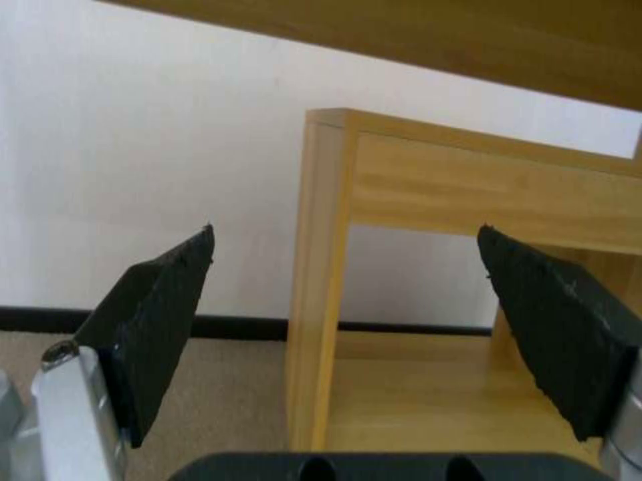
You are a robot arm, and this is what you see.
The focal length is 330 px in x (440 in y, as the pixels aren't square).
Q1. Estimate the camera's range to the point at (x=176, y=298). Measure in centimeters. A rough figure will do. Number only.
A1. 9

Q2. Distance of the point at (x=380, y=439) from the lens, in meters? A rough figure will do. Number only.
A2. 0.54

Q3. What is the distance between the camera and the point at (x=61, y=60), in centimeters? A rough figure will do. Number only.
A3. 68

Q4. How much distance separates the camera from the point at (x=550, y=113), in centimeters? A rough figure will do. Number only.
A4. 86

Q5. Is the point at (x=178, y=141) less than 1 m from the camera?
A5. yes

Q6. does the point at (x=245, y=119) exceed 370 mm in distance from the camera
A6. yes

